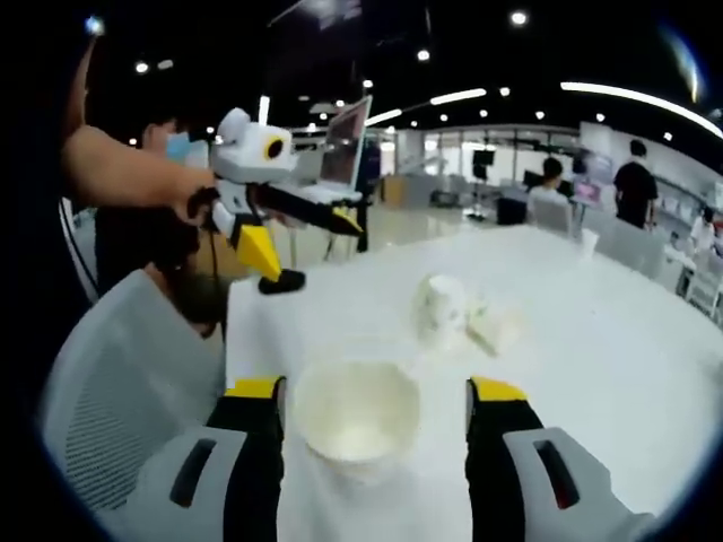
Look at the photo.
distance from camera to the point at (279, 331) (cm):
36.2
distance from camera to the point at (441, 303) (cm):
27.6
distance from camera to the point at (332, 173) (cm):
61.6
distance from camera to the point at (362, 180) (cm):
62.3
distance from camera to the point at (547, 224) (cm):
197.1
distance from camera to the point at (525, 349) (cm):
30.7
